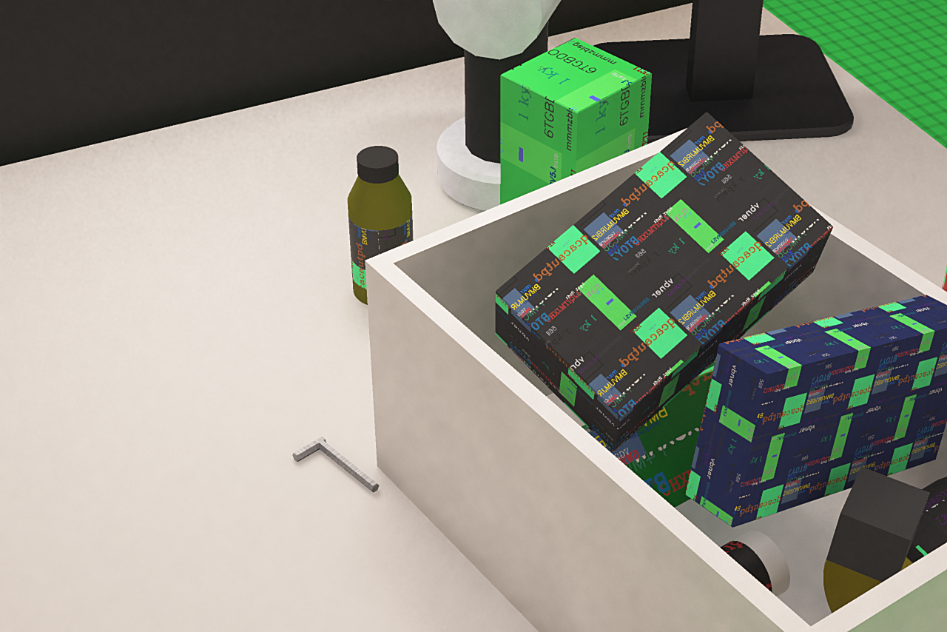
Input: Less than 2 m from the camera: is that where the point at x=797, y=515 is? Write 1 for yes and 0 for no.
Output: 1
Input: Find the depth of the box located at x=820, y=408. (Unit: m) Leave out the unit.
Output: 0.893
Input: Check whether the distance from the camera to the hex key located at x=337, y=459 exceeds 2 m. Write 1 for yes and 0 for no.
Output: 0
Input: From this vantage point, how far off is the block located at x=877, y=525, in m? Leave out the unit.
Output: 0.889
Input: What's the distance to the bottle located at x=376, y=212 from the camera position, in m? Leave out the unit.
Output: 1.203
